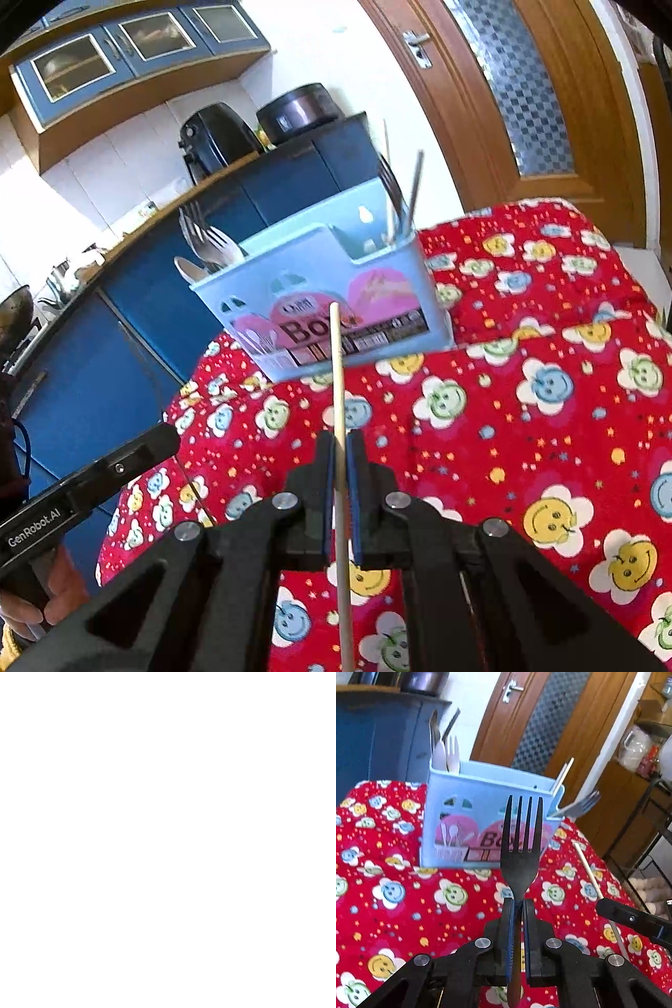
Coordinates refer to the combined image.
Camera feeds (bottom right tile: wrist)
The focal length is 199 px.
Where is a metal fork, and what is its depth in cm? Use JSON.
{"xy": [520, 868], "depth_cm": 13.1}
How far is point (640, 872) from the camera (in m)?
0.65
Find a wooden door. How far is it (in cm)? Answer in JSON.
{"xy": [550, 703], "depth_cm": 105.7}
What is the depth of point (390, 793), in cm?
34.3
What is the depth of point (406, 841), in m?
0.27
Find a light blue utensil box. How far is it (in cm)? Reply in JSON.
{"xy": [459, 799], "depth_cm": 19.7}
